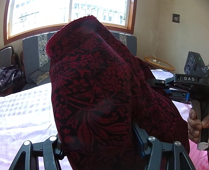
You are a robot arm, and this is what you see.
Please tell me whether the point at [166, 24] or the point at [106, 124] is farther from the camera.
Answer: point at [166, 24]
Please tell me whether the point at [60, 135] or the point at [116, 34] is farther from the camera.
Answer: point at [116, 34]
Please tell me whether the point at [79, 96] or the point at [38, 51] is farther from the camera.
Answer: point at [38, 51]
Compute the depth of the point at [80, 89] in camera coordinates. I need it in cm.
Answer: 7.9
